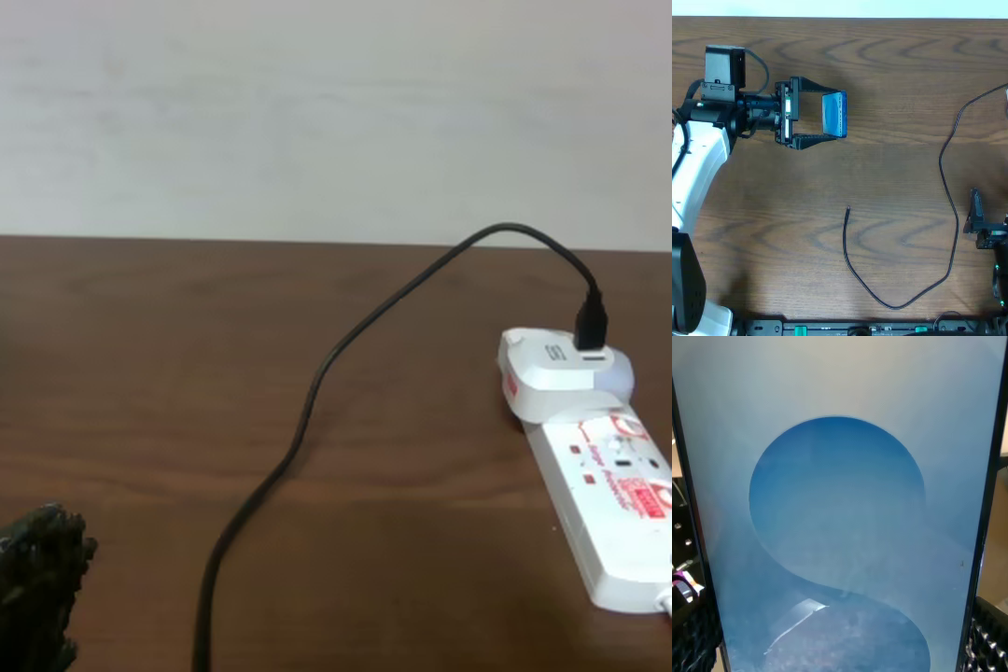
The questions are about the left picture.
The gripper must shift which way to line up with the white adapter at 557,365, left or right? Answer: Easy: right.
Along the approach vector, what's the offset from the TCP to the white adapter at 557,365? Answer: 234 mm or so.
